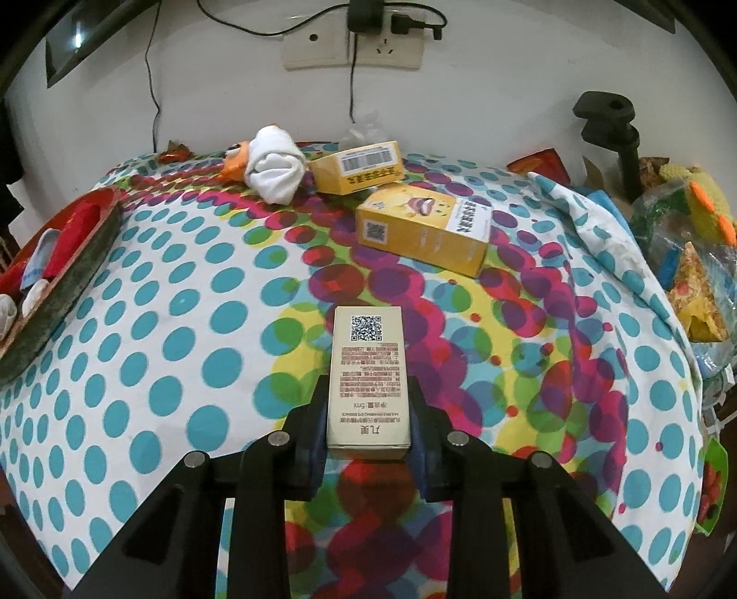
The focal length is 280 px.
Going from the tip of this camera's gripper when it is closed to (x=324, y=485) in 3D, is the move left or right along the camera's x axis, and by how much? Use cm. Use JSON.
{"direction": "left", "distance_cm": 1.9}

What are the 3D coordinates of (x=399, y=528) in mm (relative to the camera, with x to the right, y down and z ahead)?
(13, 85, 88)

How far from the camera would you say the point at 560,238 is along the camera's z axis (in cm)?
20.8

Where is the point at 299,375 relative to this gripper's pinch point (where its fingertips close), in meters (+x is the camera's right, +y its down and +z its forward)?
(-0.034, -0.007, 0.002)

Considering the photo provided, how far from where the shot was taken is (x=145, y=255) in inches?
7.52

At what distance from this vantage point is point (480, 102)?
10.26 inches

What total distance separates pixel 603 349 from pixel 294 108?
0.40 m

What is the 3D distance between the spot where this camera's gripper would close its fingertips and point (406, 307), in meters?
0.05

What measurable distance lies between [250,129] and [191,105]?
4.04 inches

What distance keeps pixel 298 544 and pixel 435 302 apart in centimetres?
14.1

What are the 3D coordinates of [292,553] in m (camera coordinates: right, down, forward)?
(-0.030, 0.095, 0.080)

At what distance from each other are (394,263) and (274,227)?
0.10m

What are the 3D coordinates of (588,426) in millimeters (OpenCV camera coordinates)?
(117, 61, 108)

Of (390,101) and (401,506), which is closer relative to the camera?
(401,506)

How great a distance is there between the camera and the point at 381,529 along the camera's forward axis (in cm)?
8.9

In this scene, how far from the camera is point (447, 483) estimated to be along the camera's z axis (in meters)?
0.06

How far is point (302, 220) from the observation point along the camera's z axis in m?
0.21

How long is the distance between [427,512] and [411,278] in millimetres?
129

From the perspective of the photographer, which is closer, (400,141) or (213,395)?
(213,395)

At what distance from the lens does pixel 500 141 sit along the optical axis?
29.8 cm

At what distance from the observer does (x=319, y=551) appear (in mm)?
82

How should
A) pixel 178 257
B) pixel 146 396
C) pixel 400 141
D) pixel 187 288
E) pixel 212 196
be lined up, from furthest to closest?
1. pixel 400 141
2. pixel 212 196
3. pixel 178 257
4. pixel 187 288
5. pixel 146 396

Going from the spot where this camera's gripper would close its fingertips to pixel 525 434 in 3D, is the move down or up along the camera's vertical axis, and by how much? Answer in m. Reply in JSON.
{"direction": "down", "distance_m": 0.021}

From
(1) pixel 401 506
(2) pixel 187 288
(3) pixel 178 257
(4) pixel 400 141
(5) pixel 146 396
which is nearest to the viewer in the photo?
(1) pixel 401 506

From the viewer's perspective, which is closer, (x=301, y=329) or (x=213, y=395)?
(x=213, y=395)

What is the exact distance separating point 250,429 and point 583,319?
0.21 m

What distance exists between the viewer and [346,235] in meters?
0.20
